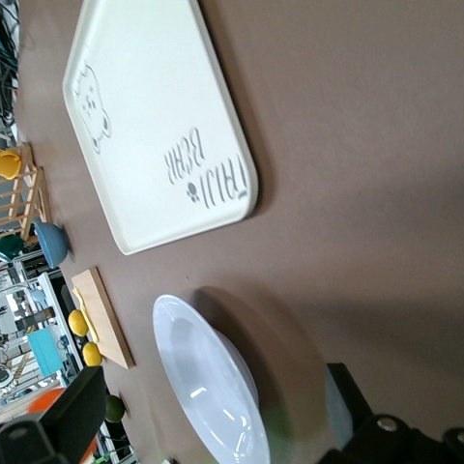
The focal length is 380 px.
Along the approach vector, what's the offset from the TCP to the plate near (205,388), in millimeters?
285 mm
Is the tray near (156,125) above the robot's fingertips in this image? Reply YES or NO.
YES
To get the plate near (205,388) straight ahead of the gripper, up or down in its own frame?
down
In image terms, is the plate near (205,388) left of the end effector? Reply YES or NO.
YES
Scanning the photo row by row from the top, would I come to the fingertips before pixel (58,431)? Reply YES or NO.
YES
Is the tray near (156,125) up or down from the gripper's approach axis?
up
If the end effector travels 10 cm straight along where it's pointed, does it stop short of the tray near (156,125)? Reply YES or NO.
YES
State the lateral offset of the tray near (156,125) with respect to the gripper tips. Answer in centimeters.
7.1 cm to the left
